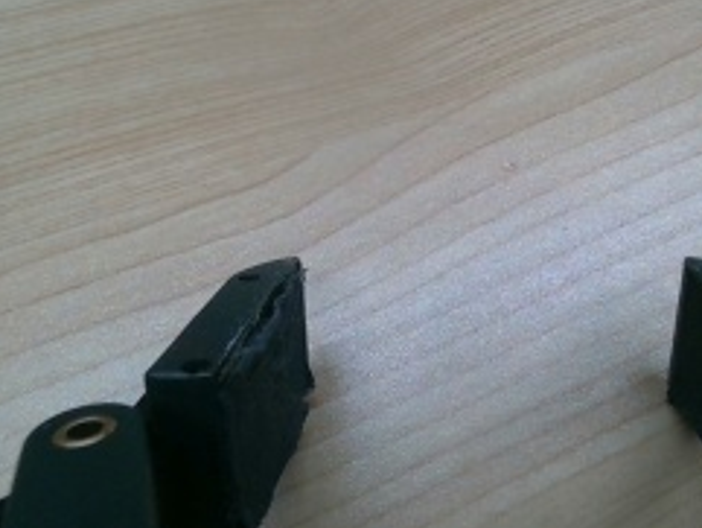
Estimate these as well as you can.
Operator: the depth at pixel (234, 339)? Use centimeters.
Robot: 7.3 cm or so.
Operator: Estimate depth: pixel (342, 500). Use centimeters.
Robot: Maybe 9.9 cm.
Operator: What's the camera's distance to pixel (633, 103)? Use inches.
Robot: I'd estimate 5.2 in.
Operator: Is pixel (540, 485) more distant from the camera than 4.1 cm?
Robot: Yes.
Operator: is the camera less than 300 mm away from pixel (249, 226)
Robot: Yes.
